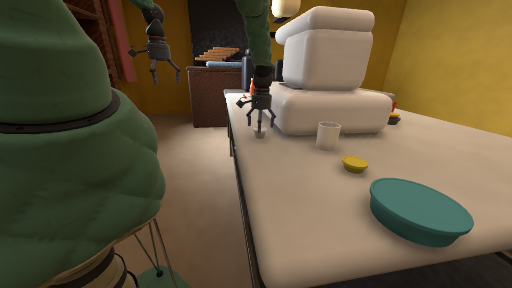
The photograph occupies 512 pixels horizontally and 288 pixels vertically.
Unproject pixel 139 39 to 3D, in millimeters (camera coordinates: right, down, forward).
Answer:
(-2211, -1983, 3548)

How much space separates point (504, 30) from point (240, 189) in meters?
4.493

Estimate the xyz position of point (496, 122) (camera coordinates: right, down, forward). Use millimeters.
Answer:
(3695, -330, 2872)

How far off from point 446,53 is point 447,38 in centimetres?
26.5

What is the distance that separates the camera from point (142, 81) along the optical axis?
382.6cm

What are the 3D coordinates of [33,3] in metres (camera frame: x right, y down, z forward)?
(-0.202, -0.127, 0.170)

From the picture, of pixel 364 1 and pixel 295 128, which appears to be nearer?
pixel 295 128

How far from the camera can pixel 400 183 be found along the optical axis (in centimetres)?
44.1

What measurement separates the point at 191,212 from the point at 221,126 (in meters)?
2.105

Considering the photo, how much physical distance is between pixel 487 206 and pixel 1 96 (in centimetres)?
87.1

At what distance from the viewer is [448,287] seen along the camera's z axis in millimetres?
984

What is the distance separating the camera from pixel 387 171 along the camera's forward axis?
23.11 inches

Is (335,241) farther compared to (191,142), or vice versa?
(191,142)

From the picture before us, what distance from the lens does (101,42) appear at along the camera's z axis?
1.546 metres

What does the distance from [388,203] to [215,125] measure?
124.02 inches

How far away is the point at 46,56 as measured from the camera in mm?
186

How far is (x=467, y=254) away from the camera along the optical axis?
1.181 ft

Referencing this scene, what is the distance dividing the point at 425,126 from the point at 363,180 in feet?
2.896

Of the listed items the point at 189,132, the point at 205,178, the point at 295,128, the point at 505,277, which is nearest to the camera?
the point at 295,128

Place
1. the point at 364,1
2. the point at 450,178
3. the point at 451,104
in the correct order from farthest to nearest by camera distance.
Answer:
1. the point at 364,1
2. the point at 451,104
3. the point at 450,178

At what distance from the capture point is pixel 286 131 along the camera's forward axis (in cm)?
82.4

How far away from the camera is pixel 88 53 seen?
0.217 metres

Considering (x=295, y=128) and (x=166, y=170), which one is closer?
(x=295, y=128)
